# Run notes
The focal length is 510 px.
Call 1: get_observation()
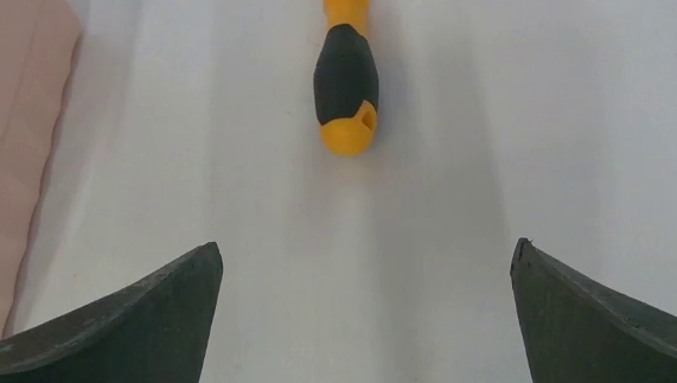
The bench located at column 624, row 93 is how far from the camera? 0.233 metres
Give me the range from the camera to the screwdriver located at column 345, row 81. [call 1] 0.232 metres
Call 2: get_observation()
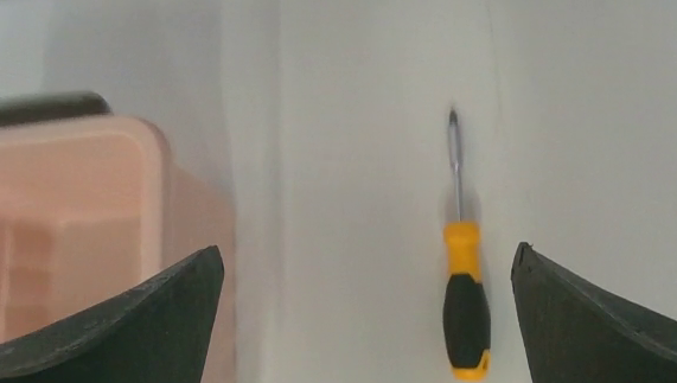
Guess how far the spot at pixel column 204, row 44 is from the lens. 0.444 metres
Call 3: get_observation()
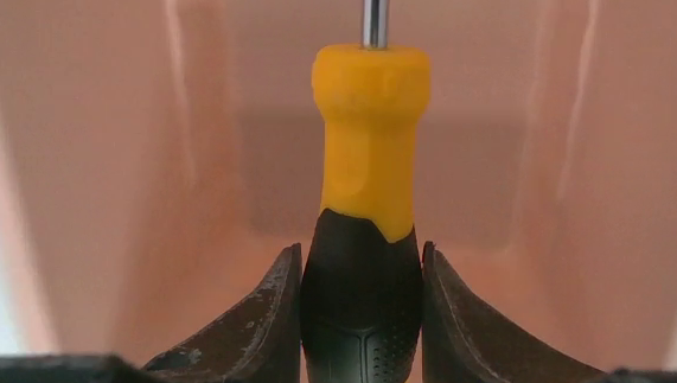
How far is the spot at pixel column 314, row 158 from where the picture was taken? 0.288 metres
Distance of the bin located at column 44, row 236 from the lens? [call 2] 0.436 metres
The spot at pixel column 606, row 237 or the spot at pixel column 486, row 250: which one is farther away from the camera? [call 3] the spot at pixel column 486, row 250
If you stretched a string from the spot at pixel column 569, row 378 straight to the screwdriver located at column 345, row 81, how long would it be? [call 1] 0.162 metres
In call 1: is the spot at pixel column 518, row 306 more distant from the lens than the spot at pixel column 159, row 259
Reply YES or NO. NO
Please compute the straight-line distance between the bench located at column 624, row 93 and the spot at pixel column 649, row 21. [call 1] 0.045 metres
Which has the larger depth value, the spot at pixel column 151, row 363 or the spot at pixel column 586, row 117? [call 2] the spot at pixel column 586, row 117
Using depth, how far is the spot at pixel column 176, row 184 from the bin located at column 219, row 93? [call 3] 0.057 metres
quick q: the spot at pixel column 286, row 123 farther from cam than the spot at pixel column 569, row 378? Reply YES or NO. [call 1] YES
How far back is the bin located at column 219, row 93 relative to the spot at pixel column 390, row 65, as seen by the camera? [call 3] 0.166 metres
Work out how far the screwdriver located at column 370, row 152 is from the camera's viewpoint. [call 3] 0.114 metres
